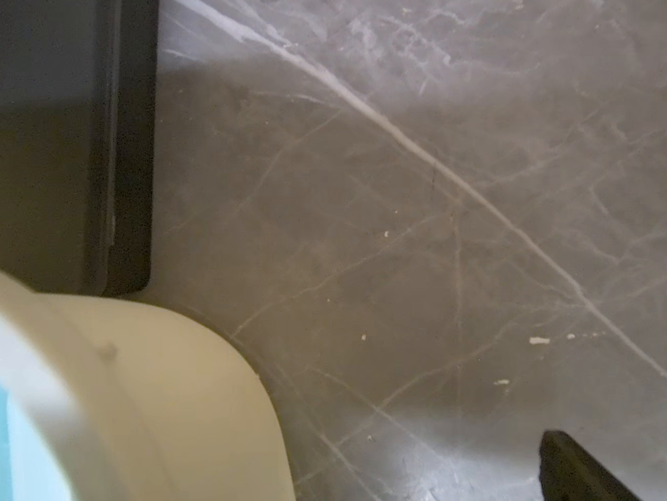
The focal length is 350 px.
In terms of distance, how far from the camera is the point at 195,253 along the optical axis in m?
0.140

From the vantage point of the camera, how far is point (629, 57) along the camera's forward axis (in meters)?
0.100

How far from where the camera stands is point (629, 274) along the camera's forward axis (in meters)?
0.099

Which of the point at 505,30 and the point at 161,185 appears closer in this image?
the point at 505,30

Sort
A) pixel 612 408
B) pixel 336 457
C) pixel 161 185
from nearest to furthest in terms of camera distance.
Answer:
pixel 612 408
pixel 336 457
pixel 161 185

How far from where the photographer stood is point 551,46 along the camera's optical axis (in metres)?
0.106

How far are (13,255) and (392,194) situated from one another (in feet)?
0.442

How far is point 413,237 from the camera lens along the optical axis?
4.62 inches

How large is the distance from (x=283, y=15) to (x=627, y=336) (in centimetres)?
15.6

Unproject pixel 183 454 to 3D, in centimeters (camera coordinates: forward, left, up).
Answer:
(6.9, 2.8, -3.6)

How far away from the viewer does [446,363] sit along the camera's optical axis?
11.4 cm

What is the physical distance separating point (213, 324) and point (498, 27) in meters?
0.141

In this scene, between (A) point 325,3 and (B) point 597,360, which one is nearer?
(B) point 597,360

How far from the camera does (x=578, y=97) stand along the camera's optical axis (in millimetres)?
104

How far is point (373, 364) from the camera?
0.395 ft

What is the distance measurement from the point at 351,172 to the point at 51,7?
0.385 ft

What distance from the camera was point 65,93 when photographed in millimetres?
128

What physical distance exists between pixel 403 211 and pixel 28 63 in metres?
0.141

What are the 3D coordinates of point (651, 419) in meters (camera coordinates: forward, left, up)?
(0.097, -0.097, -0.048)

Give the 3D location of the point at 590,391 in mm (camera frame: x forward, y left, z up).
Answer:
(102, -81, -41)

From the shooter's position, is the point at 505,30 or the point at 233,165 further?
the point at 233,165

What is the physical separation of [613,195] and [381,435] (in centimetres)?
10.5

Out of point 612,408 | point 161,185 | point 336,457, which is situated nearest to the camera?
point 612,408
